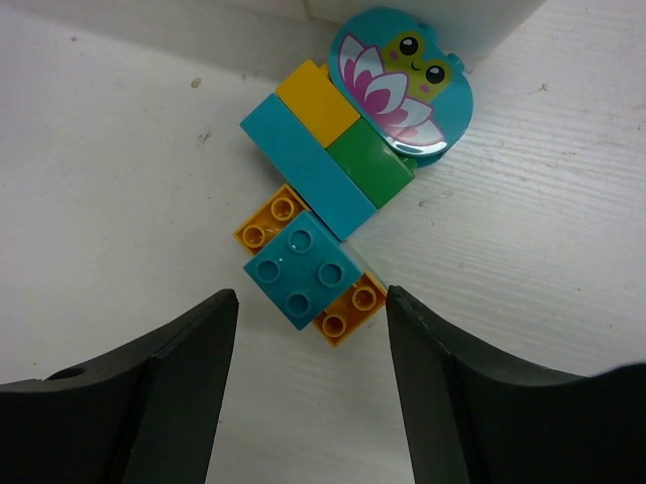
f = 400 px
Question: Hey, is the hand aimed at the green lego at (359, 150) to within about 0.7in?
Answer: No.

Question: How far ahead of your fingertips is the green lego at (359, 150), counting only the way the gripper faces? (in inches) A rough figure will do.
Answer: Still 2in.

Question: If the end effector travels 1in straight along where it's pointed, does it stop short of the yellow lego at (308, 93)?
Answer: Yes.

